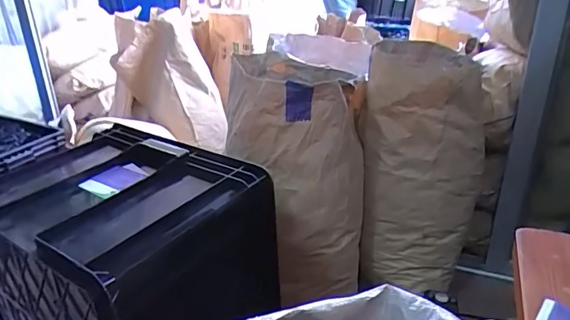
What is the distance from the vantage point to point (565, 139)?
3.630 feet

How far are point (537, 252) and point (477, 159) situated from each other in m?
0.538

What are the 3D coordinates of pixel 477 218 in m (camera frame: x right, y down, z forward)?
(0.555, 0.169, 1.305)

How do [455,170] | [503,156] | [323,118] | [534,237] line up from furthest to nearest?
[503,156] → [455,170] → [323,118] → [534,237]

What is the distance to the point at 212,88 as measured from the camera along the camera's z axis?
2047 mm

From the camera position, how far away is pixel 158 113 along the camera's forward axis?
204.4 cm

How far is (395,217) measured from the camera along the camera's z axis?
110.6cm

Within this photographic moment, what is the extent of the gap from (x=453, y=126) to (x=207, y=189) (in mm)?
567

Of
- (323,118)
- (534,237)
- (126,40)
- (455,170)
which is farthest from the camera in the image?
(126,40)

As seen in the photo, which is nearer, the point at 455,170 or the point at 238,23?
the point at 455,170

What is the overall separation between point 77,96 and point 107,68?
25.0 cm

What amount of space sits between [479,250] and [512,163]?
31.6cm

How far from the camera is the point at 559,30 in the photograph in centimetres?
95.4

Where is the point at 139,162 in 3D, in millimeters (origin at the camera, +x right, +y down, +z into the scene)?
(-249, 4, 773)

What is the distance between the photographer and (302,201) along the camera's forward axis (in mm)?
977

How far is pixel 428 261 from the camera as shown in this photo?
1.116 meters

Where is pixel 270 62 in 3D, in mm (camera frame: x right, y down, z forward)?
(-37, -249, 1151)

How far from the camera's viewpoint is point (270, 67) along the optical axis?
1.159 metres

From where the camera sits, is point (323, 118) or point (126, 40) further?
point (126, 40)

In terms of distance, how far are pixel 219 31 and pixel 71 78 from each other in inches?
31.64

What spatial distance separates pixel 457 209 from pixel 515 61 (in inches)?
15.69

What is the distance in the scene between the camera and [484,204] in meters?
1.273
